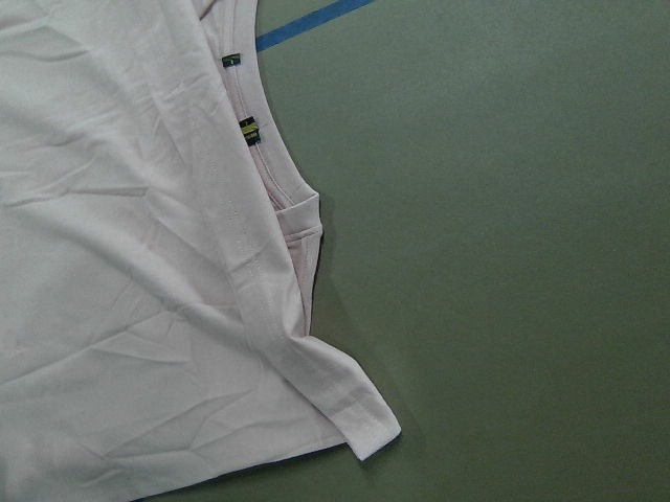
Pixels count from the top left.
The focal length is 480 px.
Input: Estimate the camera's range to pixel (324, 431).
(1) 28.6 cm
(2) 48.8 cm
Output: 1
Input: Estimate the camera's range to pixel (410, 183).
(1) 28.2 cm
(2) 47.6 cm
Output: 1
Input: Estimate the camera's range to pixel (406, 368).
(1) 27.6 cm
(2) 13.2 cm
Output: 1
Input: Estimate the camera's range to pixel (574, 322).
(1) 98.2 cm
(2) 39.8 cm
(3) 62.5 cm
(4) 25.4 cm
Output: 4
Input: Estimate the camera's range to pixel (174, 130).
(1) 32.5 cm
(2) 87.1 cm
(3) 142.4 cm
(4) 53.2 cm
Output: 1
